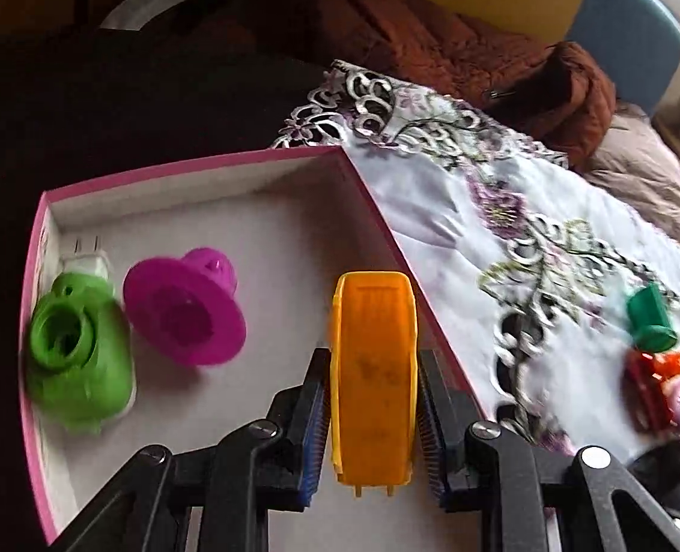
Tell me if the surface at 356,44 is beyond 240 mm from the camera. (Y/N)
Y.
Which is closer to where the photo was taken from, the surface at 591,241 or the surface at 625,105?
The surface at 591,241.
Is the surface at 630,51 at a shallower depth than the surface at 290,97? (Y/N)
N.
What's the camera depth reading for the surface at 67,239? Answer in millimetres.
171 mm.
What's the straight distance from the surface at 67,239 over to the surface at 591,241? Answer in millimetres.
419 mm.
